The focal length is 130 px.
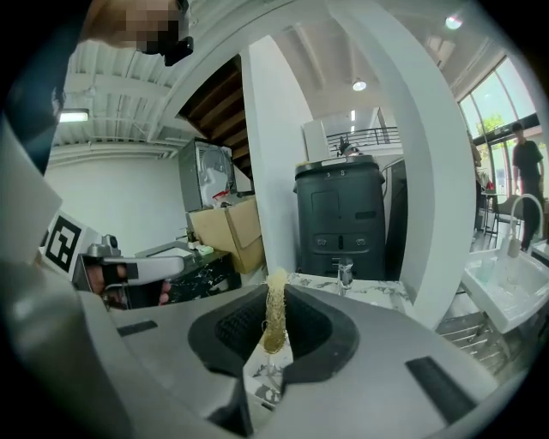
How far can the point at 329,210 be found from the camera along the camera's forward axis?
0.715m

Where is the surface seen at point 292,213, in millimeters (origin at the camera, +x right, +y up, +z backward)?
(140, 64, -1135)

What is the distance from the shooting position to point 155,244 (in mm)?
2120

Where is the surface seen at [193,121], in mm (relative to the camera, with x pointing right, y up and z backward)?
(-1346, 1627, -1591)

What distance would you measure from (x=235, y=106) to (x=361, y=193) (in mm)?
1916

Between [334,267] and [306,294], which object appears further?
[334,267]

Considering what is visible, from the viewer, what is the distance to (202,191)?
1292 mm

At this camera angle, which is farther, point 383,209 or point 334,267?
point 334,267

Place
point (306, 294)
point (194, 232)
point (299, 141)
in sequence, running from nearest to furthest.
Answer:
point (306, 294), point (194, 232), point (299, 141)

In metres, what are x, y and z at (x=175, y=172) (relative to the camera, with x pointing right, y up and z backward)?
(-2.392, 1.151, -2.527)

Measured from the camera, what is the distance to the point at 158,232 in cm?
218.8

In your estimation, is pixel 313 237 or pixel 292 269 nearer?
pixel 313 237

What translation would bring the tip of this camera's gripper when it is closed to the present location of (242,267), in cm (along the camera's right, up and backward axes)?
(-21.3, -25.1, -69.5)

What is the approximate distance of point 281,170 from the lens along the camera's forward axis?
3.288ft

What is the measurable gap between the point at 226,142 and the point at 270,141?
1.699 metres

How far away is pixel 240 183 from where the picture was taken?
2674 mm

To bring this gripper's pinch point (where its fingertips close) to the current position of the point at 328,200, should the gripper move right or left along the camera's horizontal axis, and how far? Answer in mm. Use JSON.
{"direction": "right", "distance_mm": 308}

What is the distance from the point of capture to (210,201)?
4.464ft

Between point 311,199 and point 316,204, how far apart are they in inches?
1.60

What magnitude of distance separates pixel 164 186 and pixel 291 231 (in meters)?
3.011

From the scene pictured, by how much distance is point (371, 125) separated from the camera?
3.670 meters

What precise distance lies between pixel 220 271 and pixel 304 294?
764 millimetres

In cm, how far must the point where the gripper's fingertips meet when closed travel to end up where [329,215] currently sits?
69.7

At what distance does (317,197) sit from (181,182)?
1.747 metres

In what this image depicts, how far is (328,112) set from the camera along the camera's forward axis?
3.709m

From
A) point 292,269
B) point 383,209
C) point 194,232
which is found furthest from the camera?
point 292,269

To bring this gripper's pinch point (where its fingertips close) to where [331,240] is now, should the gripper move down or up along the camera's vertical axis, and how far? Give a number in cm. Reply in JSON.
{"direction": "down", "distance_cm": 6.3}
